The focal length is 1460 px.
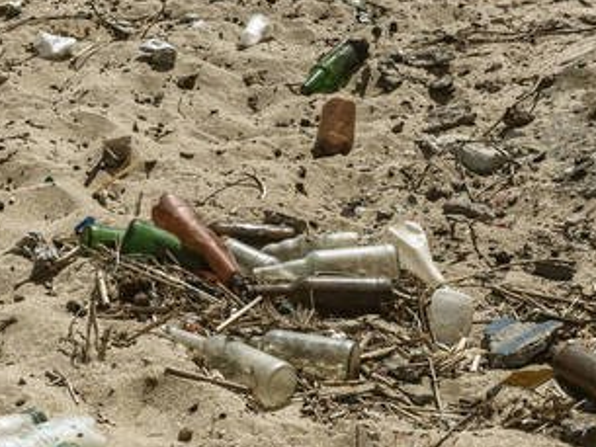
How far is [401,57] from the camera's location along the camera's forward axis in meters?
5.76

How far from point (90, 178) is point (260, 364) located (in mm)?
1297

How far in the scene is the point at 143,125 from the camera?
205 inches

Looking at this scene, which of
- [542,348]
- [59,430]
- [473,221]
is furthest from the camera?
[473,221]

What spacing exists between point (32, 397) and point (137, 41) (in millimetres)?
2466

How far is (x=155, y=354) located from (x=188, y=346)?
11cm

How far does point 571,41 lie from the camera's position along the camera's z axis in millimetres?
5644

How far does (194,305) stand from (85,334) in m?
0.37

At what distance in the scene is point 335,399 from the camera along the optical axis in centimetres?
377

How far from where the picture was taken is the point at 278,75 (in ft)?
18.5

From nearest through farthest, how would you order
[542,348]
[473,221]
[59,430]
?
[59,430], [542,348], [473,221]

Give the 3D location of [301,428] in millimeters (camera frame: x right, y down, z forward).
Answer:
(10, 507, 3601)

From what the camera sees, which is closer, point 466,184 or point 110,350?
point 110,350

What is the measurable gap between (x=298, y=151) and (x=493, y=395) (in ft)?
5.22

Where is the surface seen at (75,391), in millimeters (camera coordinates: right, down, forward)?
(-567, 428, 3702)

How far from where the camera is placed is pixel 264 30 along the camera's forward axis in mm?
5947

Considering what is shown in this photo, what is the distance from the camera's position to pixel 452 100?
546 cm

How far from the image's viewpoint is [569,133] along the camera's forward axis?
5.02 metres

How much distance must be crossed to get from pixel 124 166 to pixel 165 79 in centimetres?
73

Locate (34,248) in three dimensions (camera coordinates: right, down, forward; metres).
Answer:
(-0.79, 0.08, 4.34)

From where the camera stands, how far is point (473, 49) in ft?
19.0

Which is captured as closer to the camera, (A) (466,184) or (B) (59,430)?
(B) (59,430)

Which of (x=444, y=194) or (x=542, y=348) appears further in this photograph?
(x=444, y=194)
